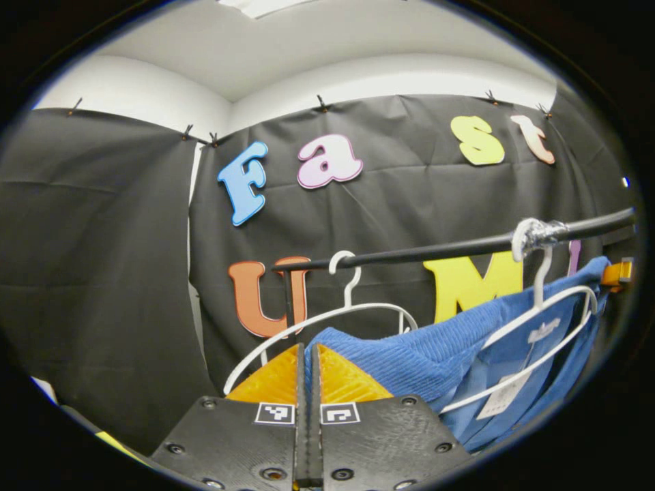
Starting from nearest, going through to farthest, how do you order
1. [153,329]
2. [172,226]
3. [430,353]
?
[430,353], [153,329], [172,226]

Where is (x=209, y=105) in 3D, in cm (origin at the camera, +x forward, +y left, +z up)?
(127.0, 96.2, 136.3)

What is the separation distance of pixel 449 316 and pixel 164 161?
1.17 meters

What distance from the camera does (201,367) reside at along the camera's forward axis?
1.920 ft

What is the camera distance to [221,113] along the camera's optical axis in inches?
54.65

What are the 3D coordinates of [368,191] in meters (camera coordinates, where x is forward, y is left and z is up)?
(0.620, -0.122, 0.179)

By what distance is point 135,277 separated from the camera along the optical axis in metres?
0.50

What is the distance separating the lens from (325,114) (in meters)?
0.71

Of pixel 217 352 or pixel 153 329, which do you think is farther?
pixel 217 352

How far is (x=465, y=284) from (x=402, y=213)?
28.0cm

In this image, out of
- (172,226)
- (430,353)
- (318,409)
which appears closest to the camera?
(318,409)

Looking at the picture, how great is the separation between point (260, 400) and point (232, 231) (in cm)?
74.0

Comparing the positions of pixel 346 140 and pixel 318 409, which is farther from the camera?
pixel 346 140

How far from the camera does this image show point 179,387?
18.90 inches

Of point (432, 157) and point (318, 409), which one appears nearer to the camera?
point (318, 409)

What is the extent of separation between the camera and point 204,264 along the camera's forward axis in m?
0.70

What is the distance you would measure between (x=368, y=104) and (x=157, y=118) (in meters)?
1.35

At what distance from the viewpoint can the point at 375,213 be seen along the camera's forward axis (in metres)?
0.61

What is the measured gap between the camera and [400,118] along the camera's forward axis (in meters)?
0.62

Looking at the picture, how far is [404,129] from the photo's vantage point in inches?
24.07

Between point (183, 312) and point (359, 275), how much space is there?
2.170 ft

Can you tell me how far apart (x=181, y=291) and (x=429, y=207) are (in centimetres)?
86.2

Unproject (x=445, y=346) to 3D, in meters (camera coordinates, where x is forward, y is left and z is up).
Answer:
(0.145, -0.101, -0.094)
